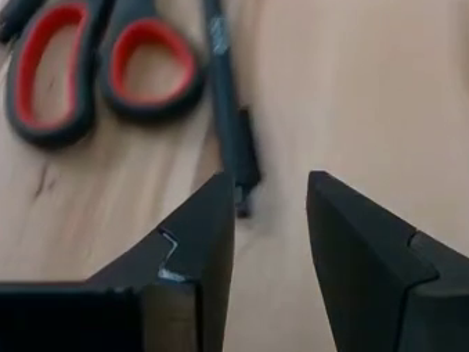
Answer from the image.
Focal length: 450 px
> Where's the scissors located at (104,60) relative to the claw, left or right?
left
> How far from the camera would you say the scissors located at (104,60) is?
~17.3 cm
> What's the vertical misalignment between the gripper heading and the scissors located at (104,60), seen in the wrist cam?
1.7 cm up
